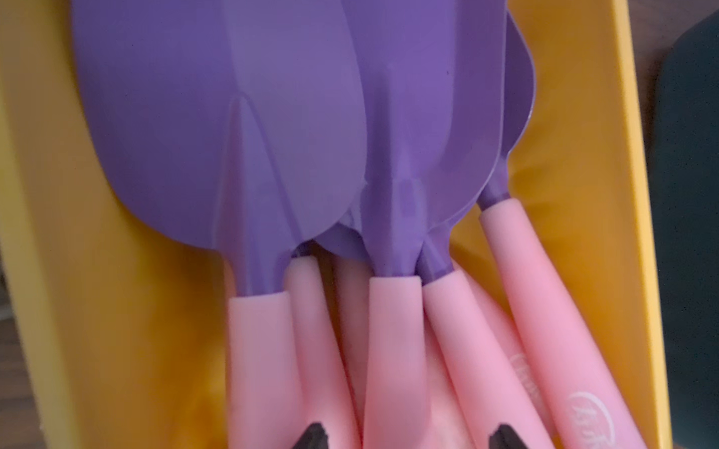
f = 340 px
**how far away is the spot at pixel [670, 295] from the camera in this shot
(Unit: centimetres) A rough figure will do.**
15 centimetres.

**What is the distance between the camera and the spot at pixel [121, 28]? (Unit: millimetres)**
99 millimetres.

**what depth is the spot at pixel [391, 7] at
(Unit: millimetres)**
106 millimetres.

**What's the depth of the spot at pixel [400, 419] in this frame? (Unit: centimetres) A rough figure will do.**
10 centimetres.

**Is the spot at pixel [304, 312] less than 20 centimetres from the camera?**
Yes.

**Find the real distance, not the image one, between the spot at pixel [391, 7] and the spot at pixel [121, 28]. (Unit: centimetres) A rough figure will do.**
7 centimetres.

